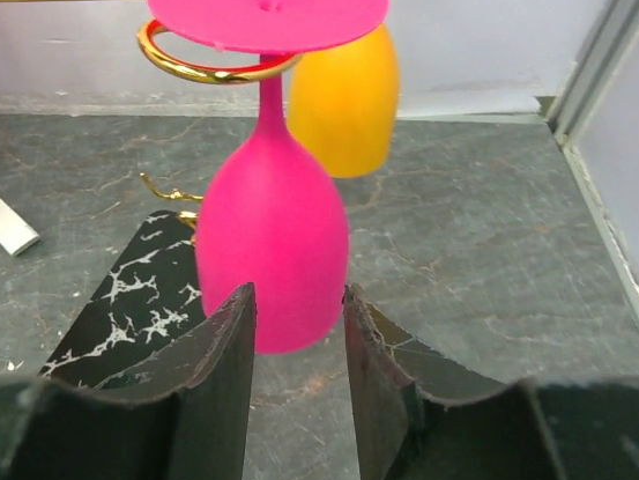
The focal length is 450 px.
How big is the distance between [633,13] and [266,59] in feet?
1.613

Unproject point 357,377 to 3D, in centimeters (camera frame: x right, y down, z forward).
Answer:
(0.9, 3.4, 11.2)

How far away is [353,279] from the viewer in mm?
407

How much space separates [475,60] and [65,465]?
1.885 ft

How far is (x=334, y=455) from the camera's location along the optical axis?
12.41 inches

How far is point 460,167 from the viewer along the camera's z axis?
1.640 ft

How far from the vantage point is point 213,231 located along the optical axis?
0.190 meters

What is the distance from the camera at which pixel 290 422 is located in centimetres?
32.8

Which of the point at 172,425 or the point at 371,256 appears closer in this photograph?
the point at 172,425

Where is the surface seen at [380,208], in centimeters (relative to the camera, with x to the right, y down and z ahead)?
(6.2, -3.2, 46.1)

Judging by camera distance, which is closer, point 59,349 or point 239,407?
point 239,407

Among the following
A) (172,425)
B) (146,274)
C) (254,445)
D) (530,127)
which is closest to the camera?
(172,425)

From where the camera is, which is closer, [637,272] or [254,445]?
[254,445]

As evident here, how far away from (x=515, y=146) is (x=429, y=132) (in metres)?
0.099

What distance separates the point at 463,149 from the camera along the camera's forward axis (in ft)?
1.699

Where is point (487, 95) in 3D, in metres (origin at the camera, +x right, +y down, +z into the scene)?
(0.205, -0.177, 0.559)

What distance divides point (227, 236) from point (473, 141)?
16.49 inches

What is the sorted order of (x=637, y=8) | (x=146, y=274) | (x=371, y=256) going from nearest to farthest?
1. (x=146, y=274)
2. (x=371, y=256)
3. (x=637, y=8)

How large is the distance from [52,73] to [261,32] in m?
0.516

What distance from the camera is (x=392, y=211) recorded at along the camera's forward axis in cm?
45.9

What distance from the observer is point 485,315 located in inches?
15.20

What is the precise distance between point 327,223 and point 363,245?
23.2 centimetres

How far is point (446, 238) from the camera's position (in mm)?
437
